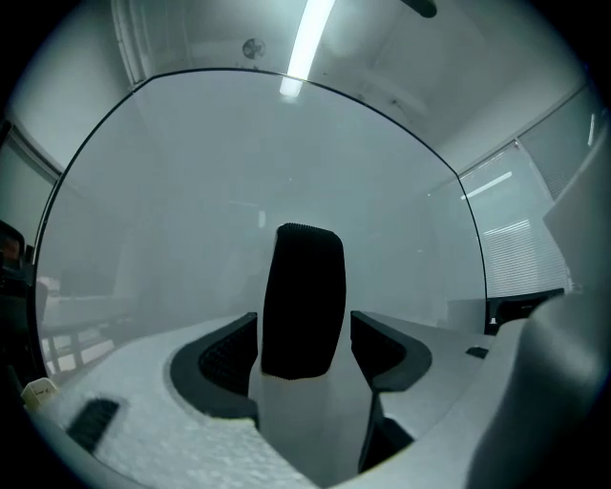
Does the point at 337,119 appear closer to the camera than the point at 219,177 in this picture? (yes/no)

no

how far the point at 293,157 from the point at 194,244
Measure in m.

about 0.136 m

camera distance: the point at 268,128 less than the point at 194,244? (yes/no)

no

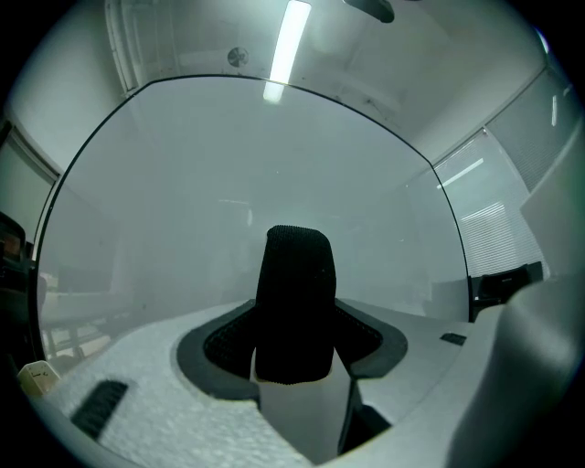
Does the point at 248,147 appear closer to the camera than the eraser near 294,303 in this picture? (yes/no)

no

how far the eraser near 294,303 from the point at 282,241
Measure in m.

about 0.047 m

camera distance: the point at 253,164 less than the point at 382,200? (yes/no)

yes

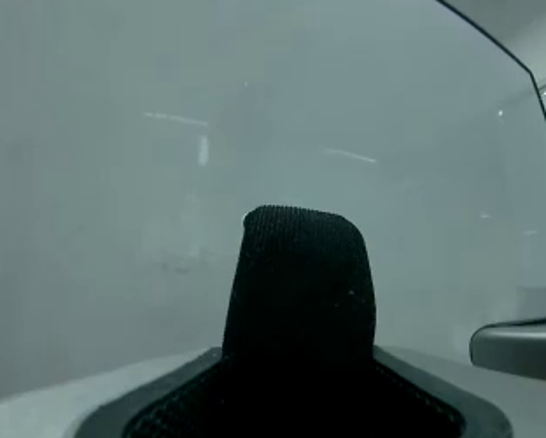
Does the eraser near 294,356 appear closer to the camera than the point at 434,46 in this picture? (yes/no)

yes

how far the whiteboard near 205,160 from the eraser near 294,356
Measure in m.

about 0.159 m

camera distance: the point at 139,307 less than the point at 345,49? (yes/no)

yes

